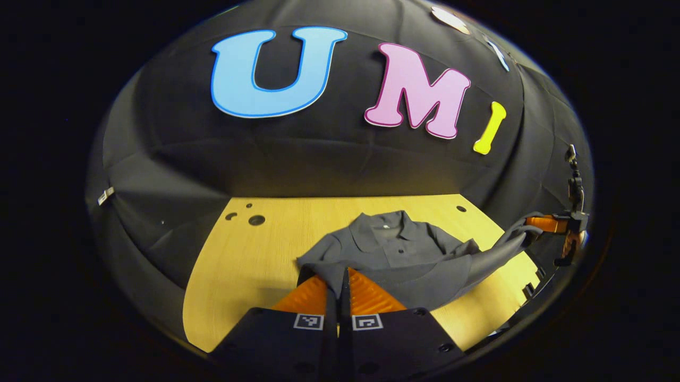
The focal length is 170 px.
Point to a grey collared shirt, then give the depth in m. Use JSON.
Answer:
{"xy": [396, 252], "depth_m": 0.410}

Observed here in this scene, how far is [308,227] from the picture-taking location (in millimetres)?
484

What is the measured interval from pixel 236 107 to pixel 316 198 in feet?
1.422

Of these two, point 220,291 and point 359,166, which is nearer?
point 220,291

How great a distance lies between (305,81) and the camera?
305mm

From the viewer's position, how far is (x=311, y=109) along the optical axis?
1.183 ft

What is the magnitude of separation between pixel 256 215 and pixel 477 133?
0.885 meters

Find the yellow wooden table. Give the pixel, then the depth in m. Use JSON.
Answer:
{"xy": [249, 254], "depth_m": 0.360}

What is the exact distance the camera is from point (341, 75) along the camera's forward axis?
308mm

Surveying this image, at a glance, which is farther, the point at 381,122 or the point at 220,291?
the point at 381,122

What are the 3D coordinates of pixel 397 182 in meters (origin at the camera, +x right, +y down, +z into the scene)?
(0.213, -0.052, 0.600)

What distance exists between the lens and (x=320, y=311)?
74mm

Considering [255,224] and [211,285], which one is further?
[255,224]

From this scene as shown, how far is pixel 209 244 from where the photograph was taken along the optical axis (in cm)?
35.1

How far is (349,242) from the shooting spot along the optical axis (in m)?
0.435

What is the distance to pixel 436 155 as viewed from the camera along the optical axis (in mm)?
524

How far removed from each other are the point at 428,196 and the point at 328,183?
1.546 feet

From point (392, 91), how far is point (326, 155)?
0.912ft

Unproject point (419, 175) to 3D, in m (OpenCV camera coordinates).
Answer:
(0.305, -0.083, 0.589)
